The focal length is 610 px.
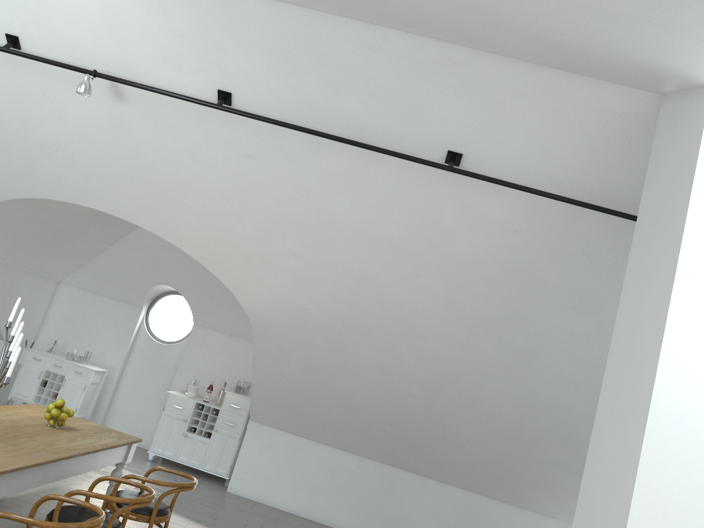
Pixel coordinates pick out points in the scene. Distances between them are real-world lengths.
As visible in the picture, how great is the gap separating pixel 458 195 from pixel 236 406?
4.76 meters

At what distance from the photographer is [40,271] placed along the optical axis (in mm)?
8513

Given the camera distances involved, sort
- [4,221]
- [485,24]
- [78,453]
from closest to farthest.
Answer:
[485,24]
[78,453]
[4,221]

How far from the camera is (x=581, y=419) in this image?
6.21 metres

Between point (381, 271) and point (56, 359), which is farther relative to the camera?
point (56, 359)

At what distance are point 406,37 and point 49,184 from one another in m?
3.98

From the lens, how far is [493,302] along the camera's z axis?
218 inches

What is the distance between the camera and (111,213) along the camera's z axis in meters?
6.12

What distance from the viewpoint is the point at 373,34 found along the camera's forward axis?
168 inches

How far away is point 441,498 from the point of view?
760 centimetres

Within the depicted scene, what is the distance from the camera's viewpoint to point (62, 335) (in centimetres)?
900

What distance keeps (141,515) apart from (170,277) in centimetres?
454

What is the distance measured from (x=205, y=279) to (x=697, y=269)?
6538mm

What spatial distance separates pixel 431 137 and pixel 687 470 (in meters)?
2.77

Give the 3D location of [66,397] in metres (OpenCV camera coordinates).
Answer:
(-3.81, 2.02, 8.13)

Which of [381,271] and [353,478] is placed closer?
[381,271]

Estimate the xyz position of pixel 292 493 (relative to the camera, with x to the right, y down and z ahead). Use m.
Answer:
(-0.75, 3.12, 7.69)

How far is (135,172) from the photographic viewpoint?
5686mm

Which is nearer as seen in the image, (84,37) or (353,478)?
(84,37)

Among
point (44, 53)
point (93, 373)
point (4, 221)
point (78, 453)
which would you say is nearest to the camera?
point (78, 453)

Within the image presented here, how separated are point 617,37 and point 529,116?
5.17ft

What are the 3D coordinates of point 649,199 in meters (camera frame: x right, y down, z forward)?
(1.80, -0.28, 3.70)

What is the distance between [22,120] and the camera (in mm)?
5646
